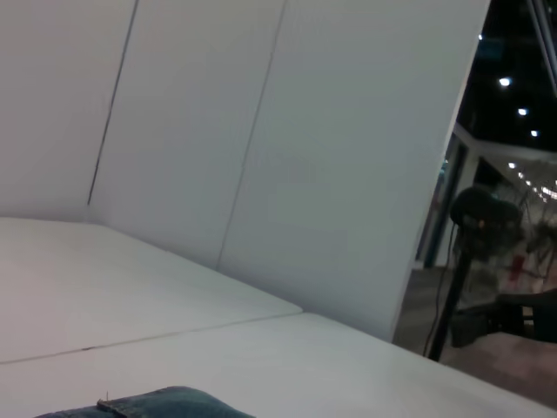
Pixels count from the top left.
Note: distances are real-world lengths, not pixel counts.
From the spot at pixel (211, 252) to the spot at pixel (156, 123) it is 0.329 metres.
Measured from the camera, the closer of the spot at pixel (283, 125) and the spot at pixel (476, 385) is the spot at pixel (476, 385).
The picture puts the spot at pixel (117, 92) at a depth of 1.253 metres.
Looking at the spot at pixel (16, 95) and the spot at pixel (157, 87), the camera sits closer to the spot at pixel (16, 95).
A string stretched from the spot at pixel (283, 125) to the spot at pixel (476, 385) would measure 0.584 metres.
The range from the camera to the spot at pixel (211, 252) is 1.106 metres.
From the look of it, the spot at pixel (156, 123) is 1.201 metres from the camera.
